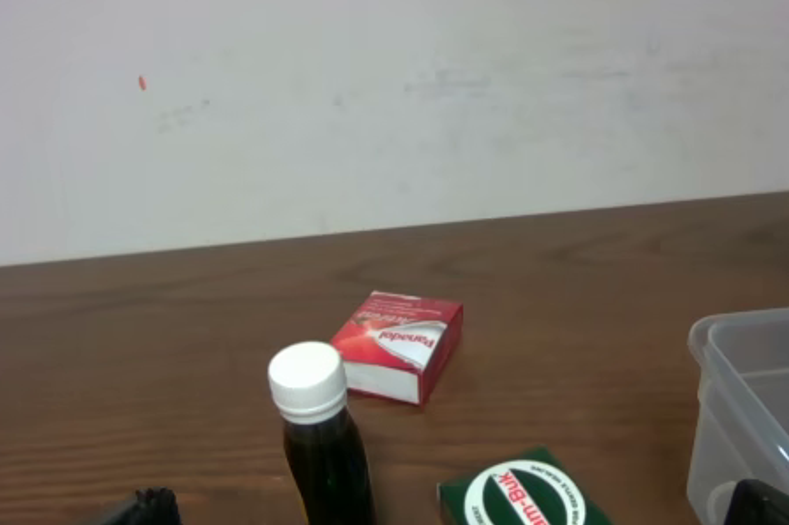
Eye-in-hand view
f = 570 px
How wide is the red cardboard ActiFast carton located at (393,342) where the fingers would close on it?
7.4cm
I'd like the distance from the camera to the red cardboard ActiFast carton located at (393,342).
37.2cm
